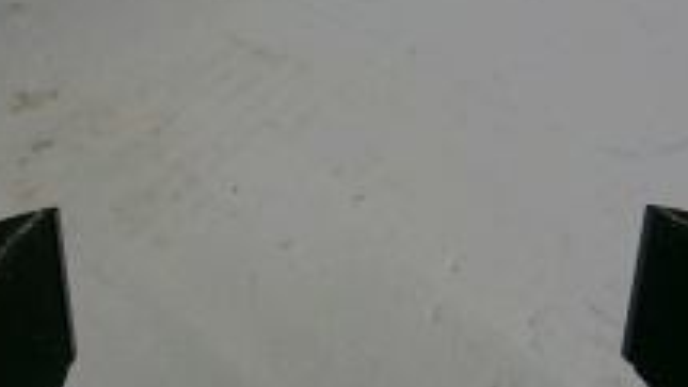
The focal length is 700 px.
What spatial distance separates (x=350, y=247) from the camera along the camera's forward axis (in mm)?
234

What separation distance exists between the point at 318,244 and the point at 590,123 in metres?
0.118

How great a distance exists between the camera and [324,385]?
0.200 m

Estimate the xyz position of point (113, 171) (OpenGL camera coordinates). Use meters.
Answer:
(-0.087, 0.008, -0.256)

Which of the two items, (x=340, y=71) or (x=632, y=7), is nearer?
(x=340, y=71)

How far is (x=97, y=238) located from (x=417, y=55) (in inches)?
6.07

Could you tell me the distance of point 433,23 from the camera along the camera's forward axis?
31.9 cm

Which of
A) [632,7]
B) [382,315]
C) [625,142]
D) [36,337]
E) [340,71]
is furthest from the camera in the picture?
[632,7]

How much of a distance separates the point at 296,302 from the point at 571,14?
193 millimetres

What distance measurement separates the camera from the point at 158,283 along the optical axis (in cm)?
22.3

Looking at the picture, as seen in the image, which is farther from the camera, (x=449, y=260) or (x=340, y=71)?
(x=340, y=71)

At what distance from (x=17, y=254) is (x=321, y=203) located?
0.169m

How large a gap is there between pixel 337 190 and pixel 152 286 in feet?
0.241

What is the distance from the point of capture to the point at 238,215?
0.795ft

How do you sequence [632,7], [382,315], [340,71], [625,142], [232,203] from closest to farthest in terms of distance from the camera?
[382,315], [232,203], [625,142], [340,71], [632,7]

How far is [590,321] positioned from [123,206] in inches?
6.28

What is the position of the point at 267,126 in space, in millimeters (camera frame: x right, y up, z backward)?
(-31, 26, -274)

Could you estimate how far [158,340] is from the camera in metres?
0.209

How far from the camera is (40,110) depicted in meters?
0.279

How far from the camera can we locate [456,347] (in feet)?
0.688

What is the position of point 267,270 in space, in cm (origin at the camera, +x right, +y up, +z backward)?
(-2.6, -2.5, -22.7)

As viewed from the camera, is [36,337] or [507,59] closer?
[36,337]

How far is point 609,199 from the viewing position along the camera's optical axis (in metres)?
0.249
